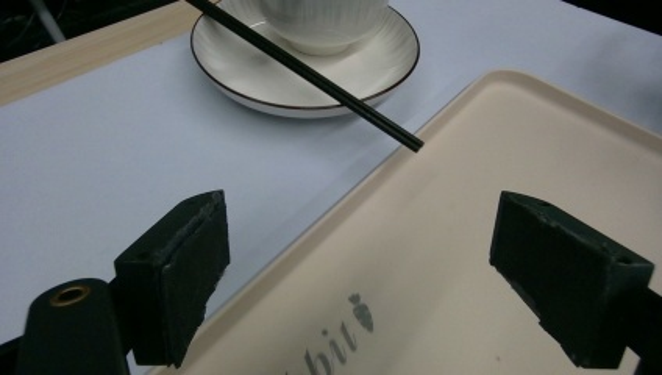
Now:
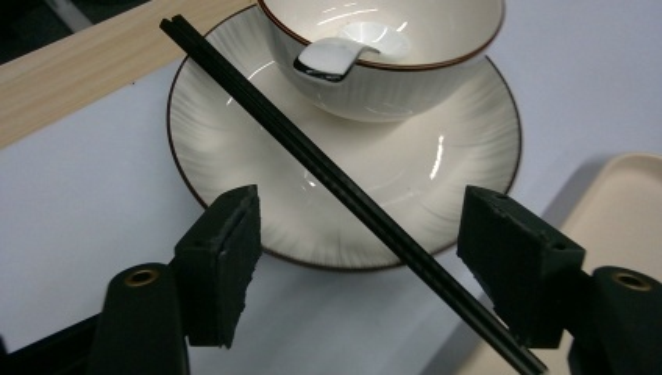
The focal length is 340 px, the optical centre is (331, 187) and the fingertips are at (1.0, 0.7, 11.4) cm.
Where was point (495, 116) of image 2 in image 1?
[406, 47]
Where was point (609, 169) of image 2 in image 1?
[482, 82]
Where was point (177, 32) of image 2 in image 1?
[194, 1]
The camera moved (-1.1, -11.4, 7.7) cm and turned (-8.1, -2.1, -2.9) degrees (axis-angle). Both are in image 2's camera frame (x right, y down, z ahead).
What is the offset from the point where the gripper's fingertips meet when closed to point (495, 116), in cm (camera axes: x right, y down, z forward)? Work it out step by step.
In image 1: (406, 47)
Lens distortion: small
Corrected for the turn = (406, 47) rotated by (8.1, 2.1, 2.9) degrees = (434, -10)
Shift in y = -10 − 116 = -126 px
Pixels from centre = -10 − 187 = -197 px
Depth = (focal length × move down − pixels from centre × move ahead) ÷ shift = (340 × (-11.4) − (-197) × 7.7) ÷ (-126) = (-3876 − (-1516.9)) ÷ (-126) = -2359.1 ÷ (-126) = 18.7 cm
Right of the camera = (x − centre x) × depth ÷ focal length = (495 − 331) × 18.7 ÷ 340 = 9.0 cm
Down from the camera = (y − centre y) × depth ÷ focal length = (116 − 187) × 18.7 ÷ 340 = -3.9 cm
From the fingertips = (right, down, depth) − fingertips = (9.0, -3.9, 18.7) − (1.0, 0.7, 11.4) = (8.0, -4.6, 7.3) cm
Would the fingertips close on that exact spot? no
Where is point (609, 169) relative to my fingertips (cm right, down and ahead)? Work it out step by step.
In image 1: (482, 82)
Lens distortion: small
Corrected for the turn = (482, 82) rotated by (8.1, 2.1, 2.9) degrees = (513, 33)
Shift in y = 33 − 169 = -136 px
Pixels from centre = 33 − 187 = -154 px
Depth = (focal length × move down − pixels from centre × move ahead) ÷ shift = (340 × (-11.4) − (-154) × 7.7) ÷ (-136) = (-3876 − (-1185.8)) ÷ (-136) = -2690.2 ÷ (-136) = 19.8 cm
Right of the camera ≈ 16.4 cm
Down from the camera ≈ -1.1 cm
From the fingertips = (right, down, depth) − fingertips = (16.4, -1.1, 19.8) − (1.0, 0.7, 11.4) = (15.4, -1.8, 8.4) cm
Would the fingertips close on that exact spot? no
